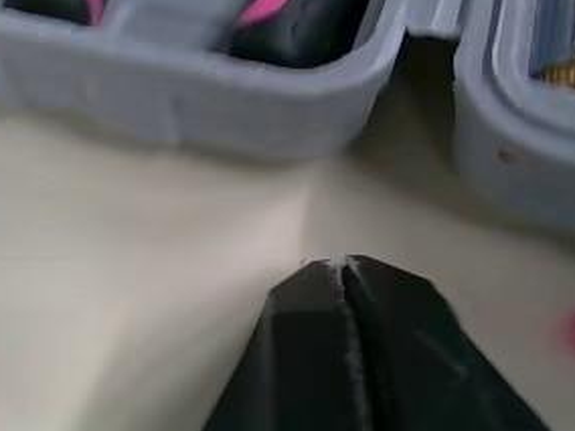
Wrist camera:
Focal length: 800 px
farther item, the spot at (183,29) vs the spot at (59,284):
the spot at (183,29)
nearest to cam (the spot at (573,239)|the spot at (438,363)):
the spot at (438,363)
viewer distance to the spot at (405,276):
9.2 cm
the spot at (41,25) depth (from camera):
10.4 cm
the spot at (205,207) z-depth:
11.4 cm
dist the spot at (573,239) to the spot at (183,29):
6.8 cm
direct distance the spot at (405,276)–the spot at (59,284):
4.6 cm
